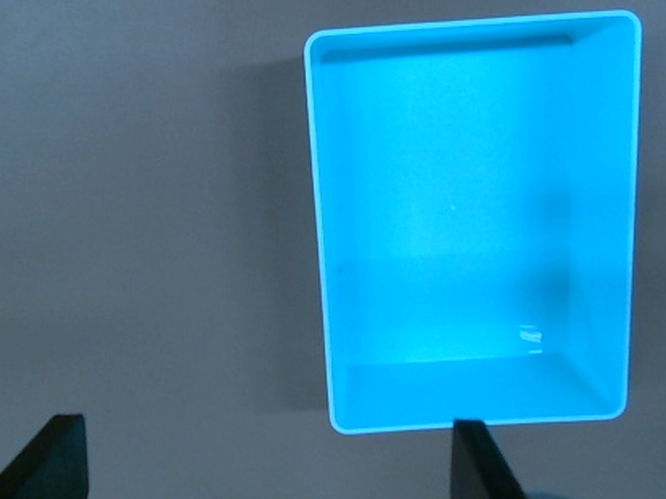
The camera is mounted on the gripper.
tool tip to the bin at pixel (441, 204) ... 0.395m
